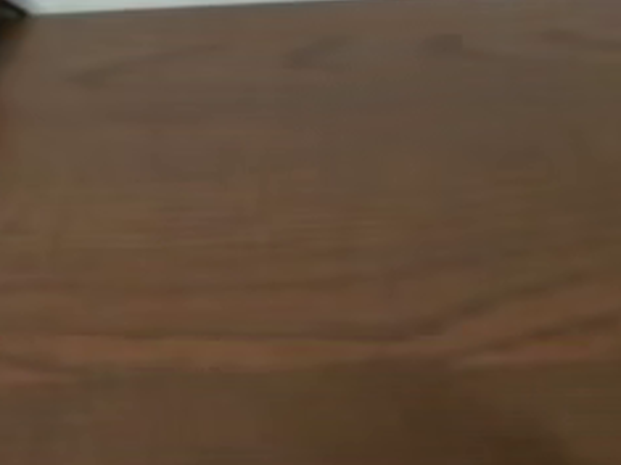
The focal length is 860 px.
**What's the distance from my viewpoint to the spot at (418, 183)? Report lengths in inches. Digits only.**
16.5

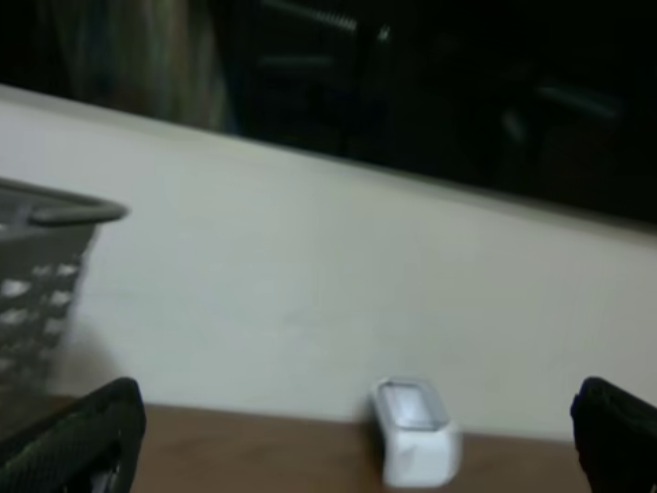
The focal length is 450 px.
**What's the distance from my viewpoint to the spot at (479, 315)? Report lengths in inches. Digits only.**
27.1

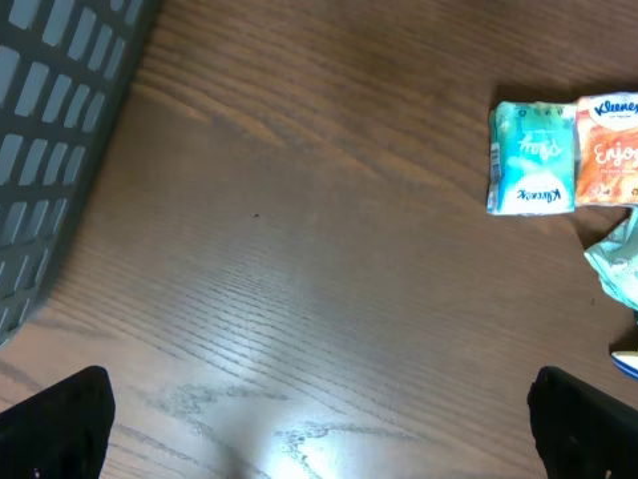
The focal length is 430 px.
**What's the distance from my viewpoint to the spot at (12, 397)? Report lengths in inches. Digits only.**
13.6

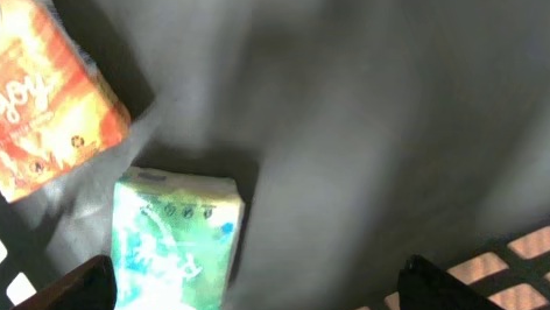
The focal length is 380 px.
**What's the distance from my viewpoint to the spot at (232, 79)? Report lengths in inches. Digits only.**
6.7

